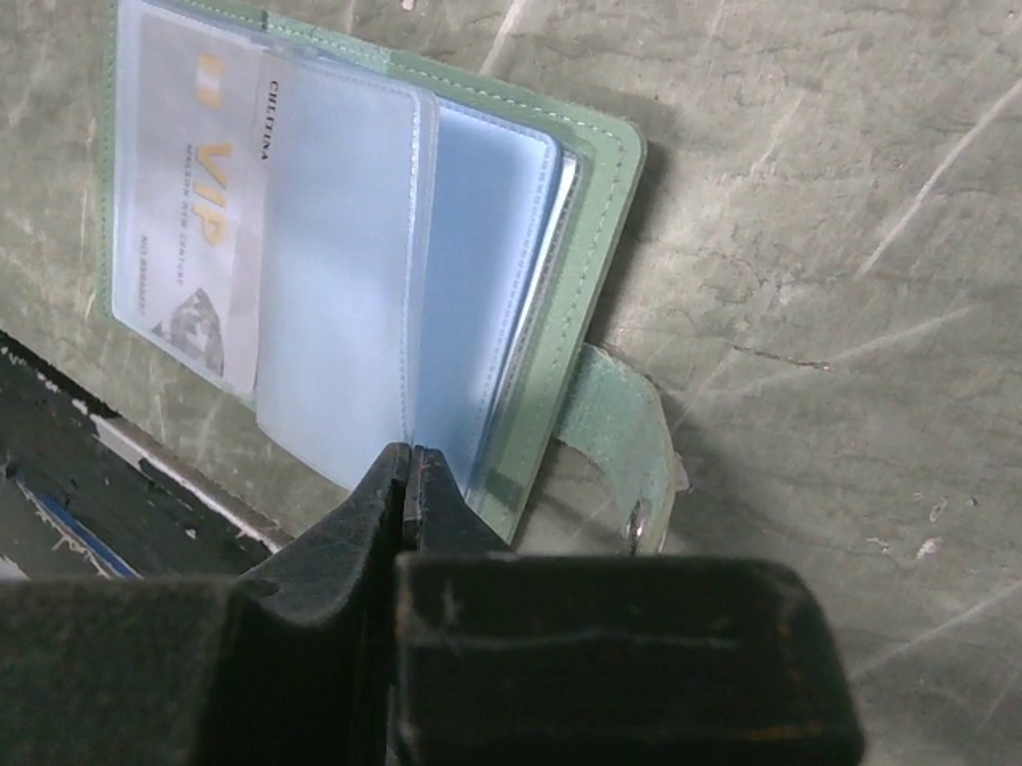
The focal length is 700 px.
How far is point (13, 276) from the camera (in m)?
0.28
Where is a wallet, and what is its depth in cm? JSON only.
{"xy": [366, 203], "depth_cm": 14.7}
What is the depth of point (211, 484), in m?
0.23
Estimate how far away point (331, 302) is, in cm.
16.1
